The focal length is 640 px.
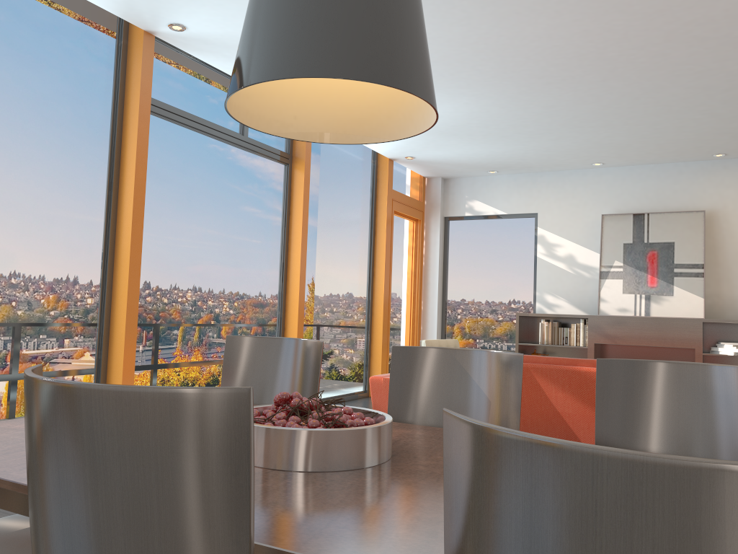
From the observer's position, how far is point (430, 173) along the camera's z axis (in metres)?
9.29

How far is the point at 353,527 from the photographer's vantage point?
3.59 feet

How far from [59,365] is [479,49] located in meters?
3.85

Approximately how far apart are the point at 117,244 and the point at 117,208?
0.27 metres

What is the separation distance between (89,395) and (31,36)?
419cm

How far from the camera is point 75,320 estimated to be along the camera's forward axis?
4.52 m

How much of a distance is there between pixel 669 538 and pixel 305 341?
212 centimetres

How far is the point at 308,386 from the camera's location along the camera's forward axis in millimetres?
2515

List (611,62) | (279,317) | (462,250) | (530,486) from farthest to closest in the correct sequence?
(462,250) → (279,317) → (611,62) → (530,486)

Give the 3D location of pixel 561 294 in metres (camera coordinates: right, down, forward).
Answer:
(2.63, 0.32, 8.71)

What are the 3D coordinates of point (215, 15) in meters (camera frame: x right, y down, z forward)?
(-1.09, -1.81, 4.54)

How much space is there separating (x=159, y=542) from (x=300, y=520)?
30 cm

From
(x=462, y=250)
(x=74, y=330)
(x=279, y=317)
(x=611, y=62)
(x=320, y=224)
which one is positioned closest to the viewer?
(x=74, y=330)

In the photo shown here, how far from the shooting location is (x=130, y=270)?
185 inches

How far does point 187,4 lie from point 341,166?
140 inches

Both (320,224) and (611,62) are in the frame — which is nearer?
(611,62)

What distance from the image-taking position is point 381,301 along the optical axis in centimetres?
837

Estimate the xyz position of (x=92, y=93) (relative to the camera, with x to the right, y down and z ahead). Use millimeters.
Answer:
(-2010, -1293, 4648)

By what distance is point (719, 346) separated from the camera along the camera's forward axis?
287 inches

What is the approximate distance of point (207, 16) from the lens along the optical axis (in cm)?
456

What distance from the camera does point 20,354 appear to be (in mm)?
4164

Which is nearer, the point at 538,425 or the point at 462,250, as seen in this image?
the point at 538,425

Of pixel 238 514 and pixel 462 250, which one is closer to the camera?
pixel 238 514
